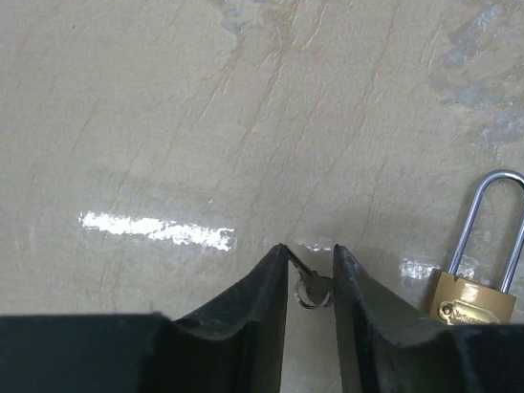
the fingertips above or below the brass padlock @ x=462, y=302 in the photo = above
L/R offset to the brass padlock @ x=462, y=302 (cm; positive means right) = 6.0
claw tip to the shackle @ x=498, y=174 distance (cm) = 8.3
